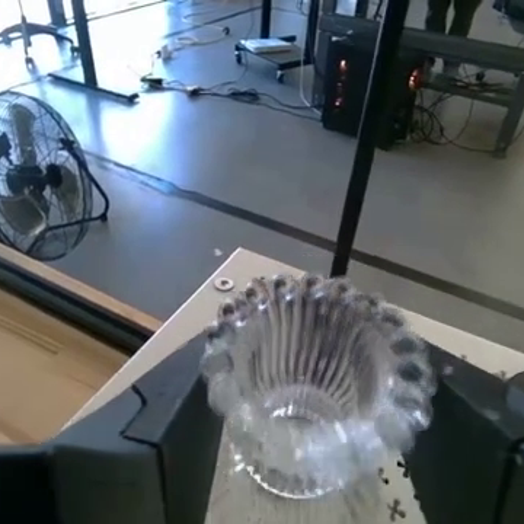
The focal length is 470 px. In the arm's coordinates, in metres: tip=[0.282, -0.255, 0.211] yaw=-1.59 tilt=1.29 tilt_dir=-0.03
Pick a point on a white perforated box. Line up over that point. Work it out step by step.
White perforated box: at (363, 499)
Where the gripper would land: below the picture
Error right in the picture ~ 0.020 m
Error up in the picture ~ -0.004 m
Picture right, in the arm's axes = (cos(yaw), sin(yaw)) = (cos(-1.59), sin(-1.59)) = (-0.019, -1.000)
Picture up, in the arm's axes = (-sin(yaw), cos(yaw)) = (1.000, -0.019)
Move = error right * picture right + error up * picture up = 0.020 * (-0.019, -1.000) + (-0.004) * (1.000, -0.019) = (-0.004, -0.020) m
New position = tip + move = (0.282, -0.255) + (-0.004, -0.020) = (0.278, -0.275) m
Length of the move = sqrt((-0.004)**2 + (-0.020)**2) = 0.02040 m
Lined up already (within 0.02 m)? 0.02040 >= 0.02, so no
